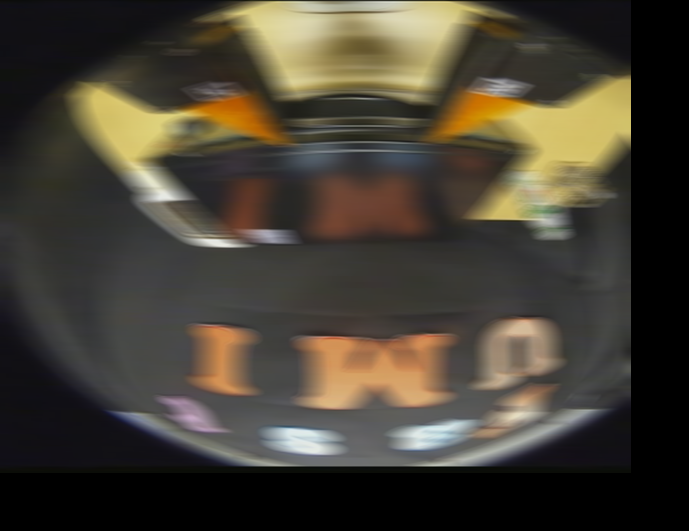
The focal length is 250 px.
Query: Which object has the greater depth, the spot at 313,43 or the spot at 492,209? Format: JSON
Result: {"result": "spot at 492,209"}
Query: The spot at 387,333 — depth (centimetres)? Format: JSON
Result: {"result_cm": 61.3}
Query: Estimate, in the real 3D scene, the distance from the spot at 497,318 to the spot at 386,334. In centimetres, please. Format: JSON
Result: {"result_cm": 36.4}
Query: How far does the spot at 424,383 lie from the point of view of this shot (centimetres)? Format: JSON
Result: {"result_cm": 51.4}
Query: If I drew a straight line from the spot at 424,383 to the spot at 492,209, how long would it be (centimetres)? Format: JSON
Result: {"result_cm": 61.7}
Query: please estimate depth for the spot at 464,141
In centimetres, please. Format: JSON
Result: {"result_cm": 17.0}
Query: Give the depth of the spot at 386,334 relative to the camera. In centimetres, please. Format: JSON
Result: {"result_cm": 61.2}
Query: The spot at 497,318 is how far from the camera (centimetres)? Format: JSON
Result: {"result_cm": 58.1}
